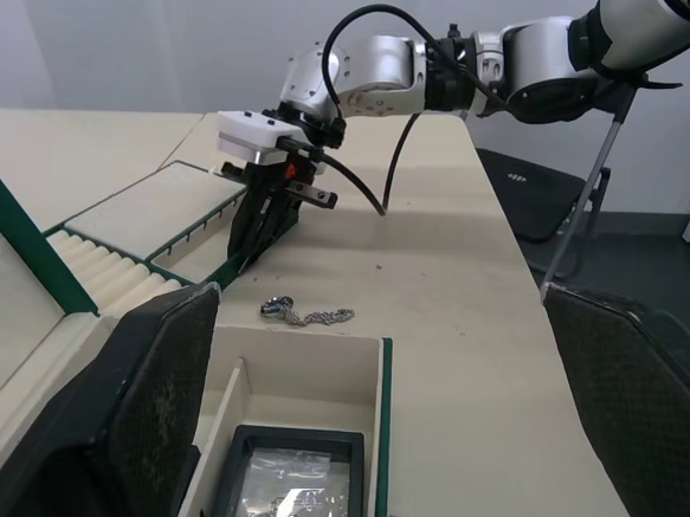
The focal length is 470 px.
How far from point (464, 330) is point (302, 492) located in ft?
0.531

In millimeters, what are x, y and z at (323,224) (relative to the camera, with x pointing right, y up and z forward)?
(-21, 33, 451)

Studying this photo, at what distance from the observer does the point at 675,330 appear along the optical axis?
69 mm

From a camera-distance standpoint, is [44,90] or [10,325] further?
[44,90]

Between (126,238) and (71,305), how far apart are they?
0.140m

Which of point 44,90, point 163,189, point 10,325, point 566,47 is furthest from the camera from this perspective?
point 44,90

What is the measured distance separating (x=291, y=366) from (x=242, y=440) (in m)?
0.047

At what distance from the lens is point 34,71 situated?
0.848 m

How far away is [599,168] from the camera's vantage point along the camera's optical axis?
1.098 meters

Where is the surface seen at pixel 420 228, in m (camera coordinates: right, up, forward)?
(0.072, 0.028, 0.445)

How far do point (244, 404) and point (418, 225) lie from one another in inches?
9.86

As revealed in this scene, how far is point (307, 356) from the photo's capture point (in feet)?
0.859

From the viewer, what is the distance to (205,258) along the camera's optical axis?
0.395 m

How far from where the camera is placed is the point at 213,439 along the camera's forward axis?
23.2 centimetres

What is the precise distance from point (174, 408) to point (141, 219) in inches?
15.21

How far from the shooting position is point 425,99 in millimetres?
384

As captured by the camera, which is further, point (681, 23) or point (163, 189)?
point (163, 189)

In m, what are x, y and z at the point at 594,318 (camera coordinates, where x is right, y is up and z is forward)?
(0.044, -0.011, 0.082)

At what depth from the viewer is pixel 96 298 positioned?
0.341 meters

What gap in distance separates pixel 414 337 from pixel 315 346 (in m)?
0.099

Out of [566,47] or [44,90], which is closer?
[566,47]

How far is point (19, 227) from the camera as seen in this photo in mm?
240

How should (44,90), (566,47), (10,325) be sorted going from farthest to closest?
1. (44,90)
2. (566,47)
3. (10,325)
